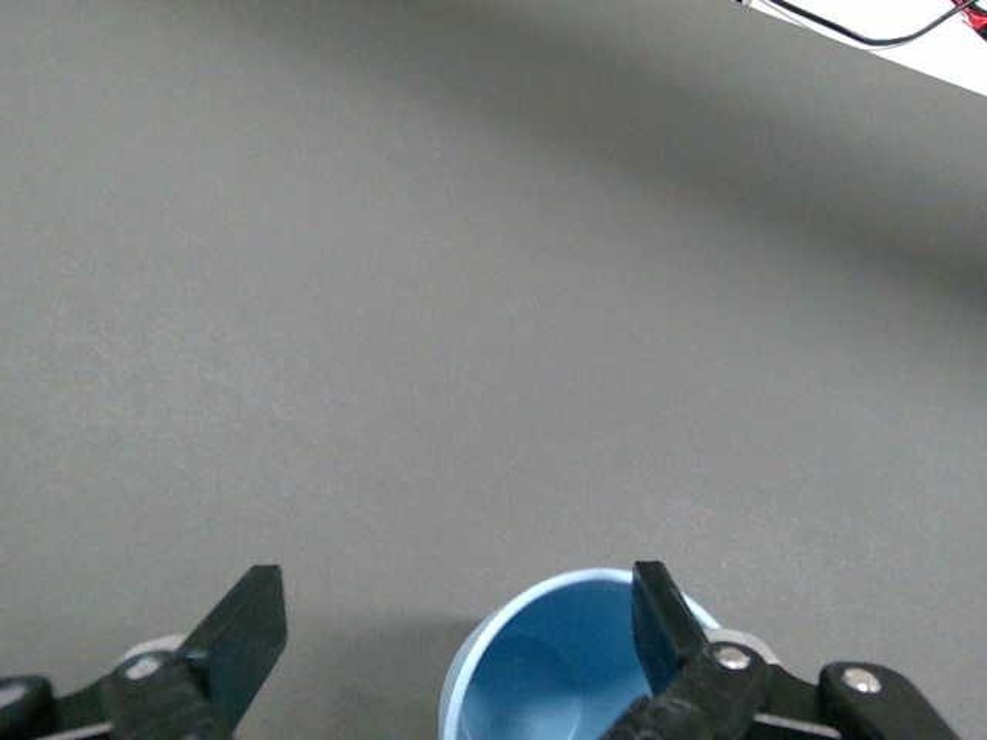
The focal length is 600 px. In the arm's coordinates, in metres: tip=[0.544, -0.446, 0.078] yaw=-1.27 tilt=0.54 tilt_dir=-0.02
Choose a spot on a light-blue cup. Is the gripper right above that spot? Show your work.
Light-blue cup: pixel (549, 669)
Spot straight below the gripper: (435, 616)
Error right in the picture ≈ 0.045 m
Error up in the picture ≈ -0.020 m
Picture right, in the arm's axes = (cos(yaw), sin(yaw)) = (cos(-1.27), sin(-1.27)) = (0.296, -0.955)
Picture up, in the arm's axes = (-sin(yaw), cos(yaw)) = (0.955, 0.296)
Move = error right · picture right + error up · picture up = 0.045 · (0.296, -0.955) + (-0.020) · (0.955, 0.296) = (-0.006, -0.049) m
New position = tip + move = (0.544, -0.446) + (-0.006, -0.049) = (0.538, -0.495) m
Length of the move = √((-0.006)² + (-0.049)²) = 0.049 m
Lined up (within 0.02 m)? 0.049 ≥ 0.02, so no
